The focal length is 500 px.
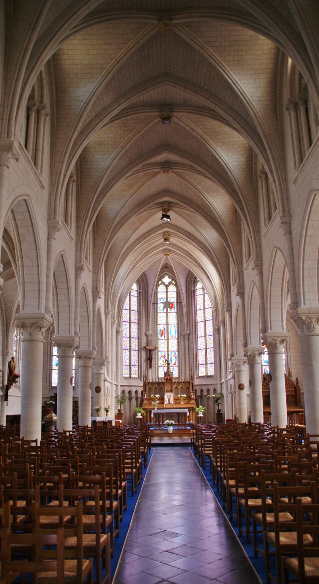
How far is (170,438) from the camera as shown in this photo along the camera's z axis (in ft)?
87.0

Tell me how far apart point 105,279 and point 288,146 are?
17574 mm

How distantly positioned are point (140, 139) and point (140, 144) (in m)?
0.33

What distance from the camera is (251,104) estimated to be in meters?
17.8

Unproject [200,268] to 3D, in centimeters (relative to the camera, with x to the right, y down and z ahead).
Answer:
(329, -186, 3956)

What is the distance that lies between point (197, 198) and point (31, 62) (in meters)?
17.7

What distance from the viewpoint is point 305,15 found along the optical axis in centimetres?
1266

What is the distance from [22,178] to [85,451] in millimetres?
8005

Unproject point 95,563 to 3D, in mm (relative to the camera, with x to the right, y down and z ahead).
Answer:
(-804, 3411, 6238)

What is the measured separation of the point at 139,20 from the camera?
15867 millimetres

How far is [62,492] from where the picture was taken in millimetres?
5121

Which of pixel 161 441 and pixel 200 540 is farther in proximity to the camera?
pixel 161 441

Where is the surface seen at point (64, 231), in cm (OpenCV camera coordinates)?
(-371, -238, 1938)

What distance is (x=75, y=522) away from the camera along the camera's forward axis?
642 centimetres

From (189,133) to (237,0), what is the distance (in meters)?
9.89

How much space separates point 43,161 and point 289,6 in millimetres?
8709

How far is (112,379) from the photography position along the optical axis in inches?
1422

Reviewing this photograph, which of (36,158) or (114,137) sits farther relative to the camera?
(114,137)

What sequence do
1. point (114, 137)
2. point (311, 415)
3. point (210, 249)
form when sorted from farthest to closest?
1. point (210, 249)
2. point (114, 137)
3. point (311, 415)

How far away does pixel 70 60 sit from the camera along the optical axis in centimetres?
1720

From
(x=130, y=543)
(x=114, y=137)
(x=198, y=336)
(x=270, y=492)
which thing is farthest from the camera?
(x=198, y=336)

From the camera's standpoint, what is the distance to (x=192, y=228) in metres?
34.5

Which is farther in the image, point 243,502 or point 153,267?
point 153,267
